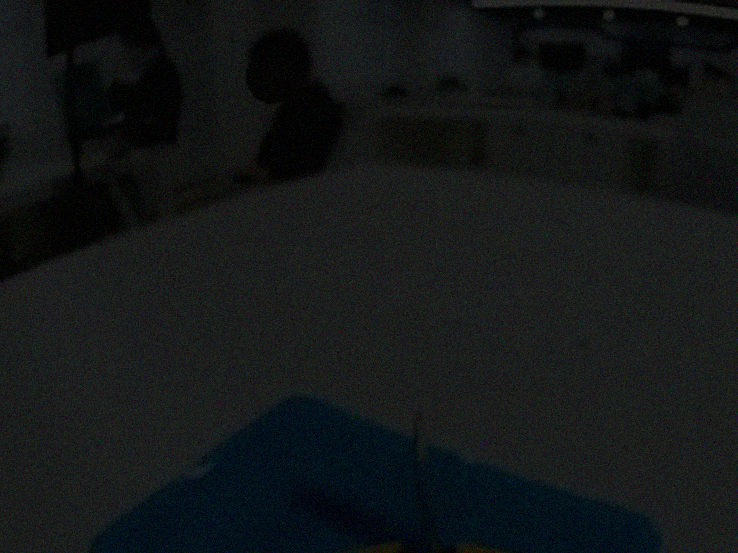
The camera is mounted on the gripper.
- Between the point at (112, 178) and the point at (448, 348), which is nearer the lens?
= point at (448, 348)
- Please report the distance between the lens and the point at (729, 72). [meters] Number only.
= 3.75
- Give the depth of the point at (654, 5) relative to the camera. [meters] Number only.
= 4.03
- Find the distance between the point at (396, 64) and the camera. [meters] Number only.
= 5.45
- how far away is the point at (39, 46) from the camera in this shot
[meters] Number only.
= 3.11
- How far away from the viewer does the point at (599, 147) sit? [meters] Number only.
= 2.18
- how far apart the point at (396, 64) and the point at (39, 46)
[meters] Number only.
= 3.86
